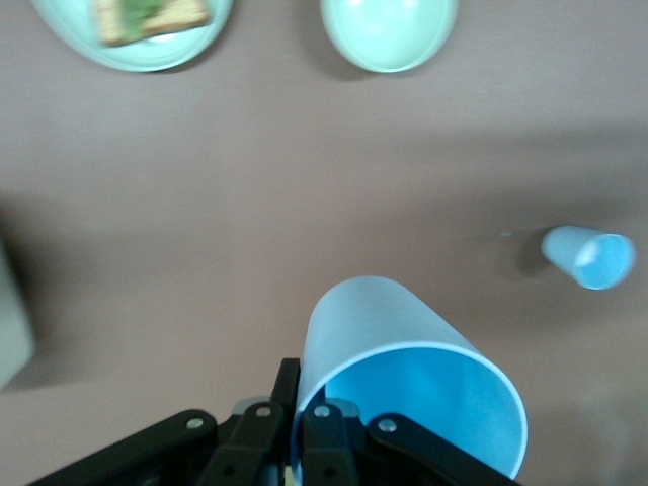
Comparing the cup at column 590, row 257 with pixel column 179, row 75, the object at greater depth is the cup at column 590, row 257.
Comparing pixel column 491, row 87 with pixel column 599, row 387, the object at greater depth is pixel column 599, row 387.
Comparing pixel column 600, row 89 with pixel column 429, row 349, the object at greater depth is pixel column 600, row 89.
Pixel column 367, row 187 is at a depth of 51.7 centimeters.
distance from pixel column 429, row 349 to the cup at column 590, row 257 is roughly 47.3 centimeters
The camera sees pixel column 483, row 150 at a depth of 52.0 centimeters.
